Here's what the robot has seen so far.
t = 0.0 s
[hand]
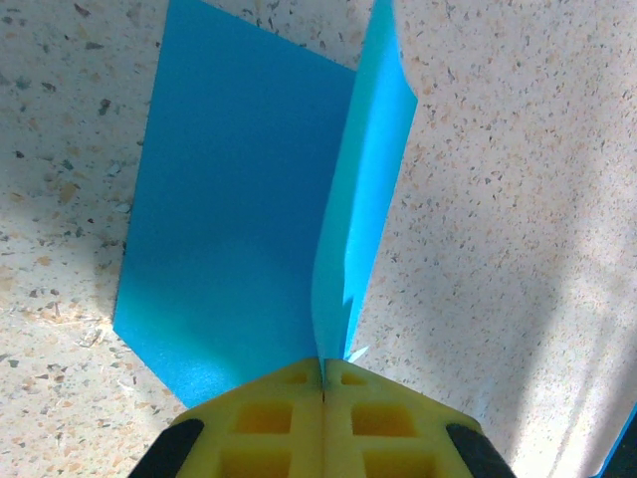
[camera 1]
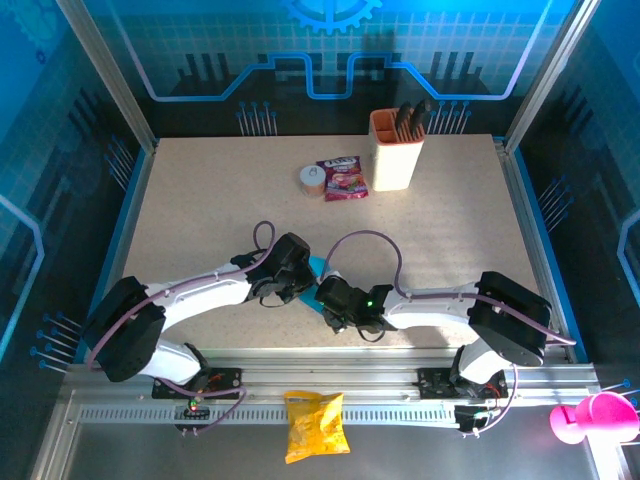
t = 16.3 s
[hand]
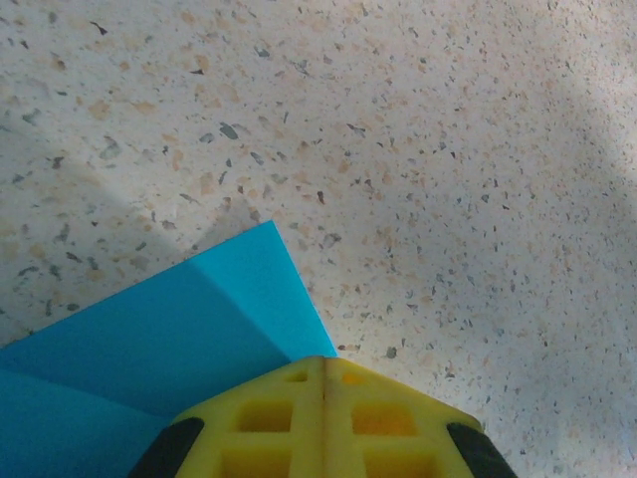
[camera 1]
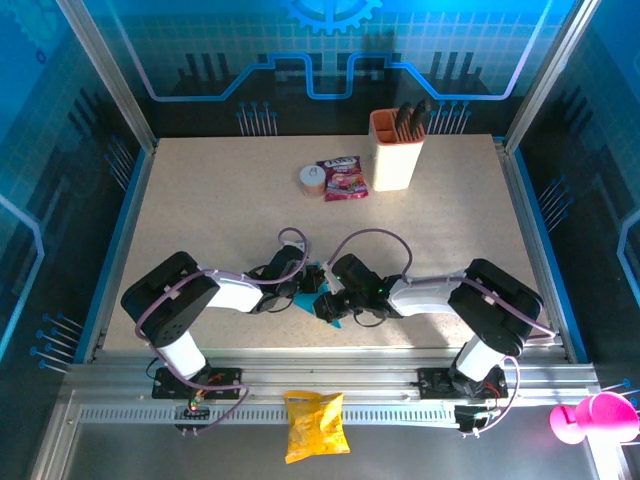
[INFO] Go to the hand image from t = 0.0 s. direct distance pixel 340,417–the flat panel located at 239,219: 3.1 in
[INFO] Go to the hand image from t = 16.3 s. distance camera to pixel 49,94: 3.0 in
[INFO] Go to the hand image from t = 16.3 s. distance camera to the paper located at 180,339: 3.2 in
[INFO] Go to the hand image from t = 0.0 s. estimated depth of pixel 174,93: 4.2 in
